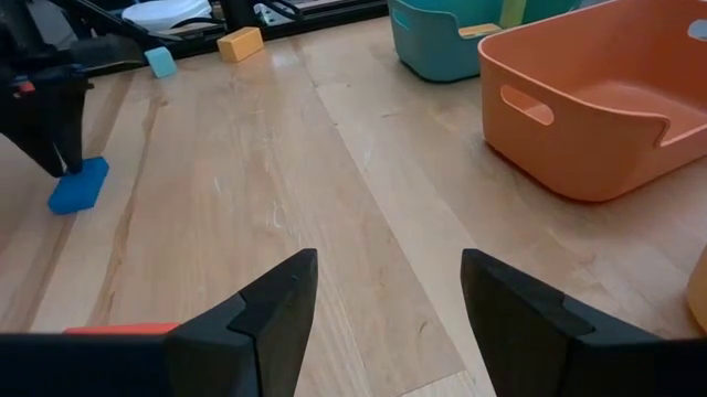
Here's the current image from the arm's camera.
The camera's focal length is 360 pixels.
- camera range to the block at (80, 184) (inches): 12.1
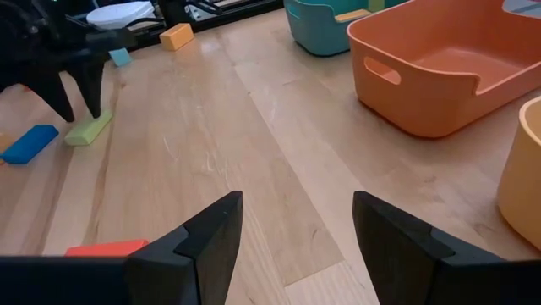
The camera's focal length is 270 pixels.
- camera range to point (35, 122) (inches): 16.2
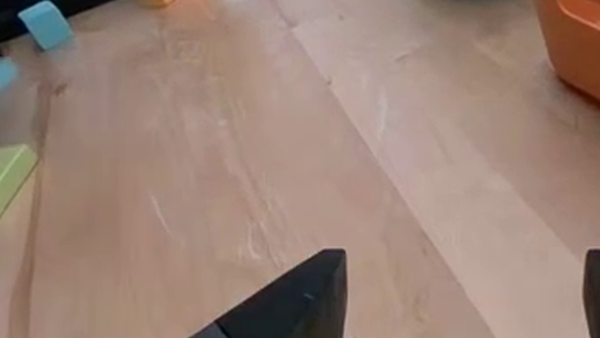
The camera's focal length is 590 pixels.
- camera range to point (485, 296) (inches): 9.0
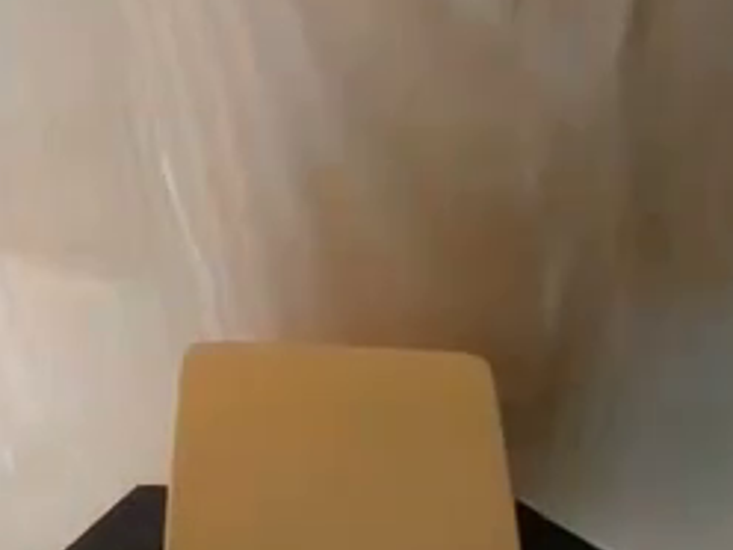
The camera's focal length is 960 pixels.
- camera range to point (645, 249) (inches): 3.6
